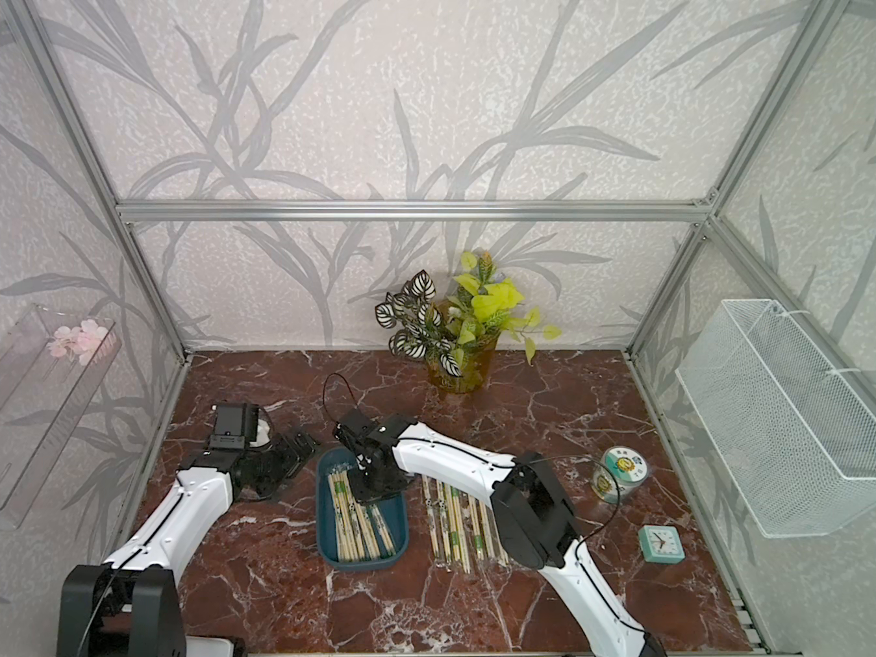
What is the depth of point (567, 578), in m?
0.604
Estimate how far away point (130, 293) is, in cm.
105.3
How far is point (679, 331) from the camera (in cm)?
110.6
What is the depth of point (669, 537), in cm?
89.1
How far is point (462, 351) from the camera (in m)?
0.957
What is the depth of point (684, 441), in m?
1.094
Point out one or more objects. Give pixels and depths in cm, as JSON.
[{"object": "pink artificial flower", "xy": [80, 343], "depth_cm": 77.7}, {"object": "small green square clock", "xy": [658, 545], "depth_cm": 88.2}, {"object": "green artificial plant", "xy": [479, 306], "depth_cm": 97.9}, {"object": "amber glass vase", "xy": [473, 361], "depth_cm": 118.4}]
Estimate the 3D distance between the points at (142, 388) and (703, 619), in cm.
121.3
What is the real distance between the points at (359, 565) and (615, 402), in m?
0.704
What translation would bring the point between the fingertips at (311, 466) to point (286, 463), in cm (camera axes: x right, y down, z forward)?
-2.5, -1.9, -9.6
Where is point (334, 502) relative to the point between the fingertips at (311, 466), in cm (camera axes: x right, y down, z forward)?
3.4, 8.1, 6.8
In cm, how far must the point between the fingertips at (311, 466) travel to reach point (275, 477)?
11.8
